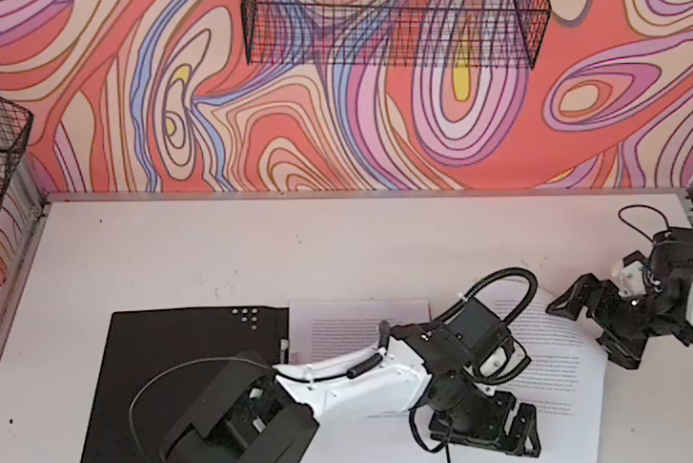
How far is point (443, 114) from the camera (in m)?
1.16
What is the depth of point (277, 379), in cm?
57.6
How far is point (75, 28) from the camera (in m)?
1.03
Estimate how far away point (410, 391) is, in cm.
68.3
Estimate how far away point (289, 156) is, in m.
1.22
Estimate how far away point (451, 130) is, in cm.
118.4
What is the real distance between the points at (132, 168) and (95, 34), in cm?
25.7
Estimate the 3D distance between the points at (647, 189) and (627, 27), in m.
0.36
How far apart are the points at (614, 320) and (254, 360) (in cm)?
55.9
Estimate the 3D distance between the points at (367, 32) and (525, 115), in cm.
31.1
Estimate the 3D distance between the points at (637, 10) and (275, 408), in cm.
82.8
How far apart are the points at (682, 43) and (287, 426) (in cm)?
90.4
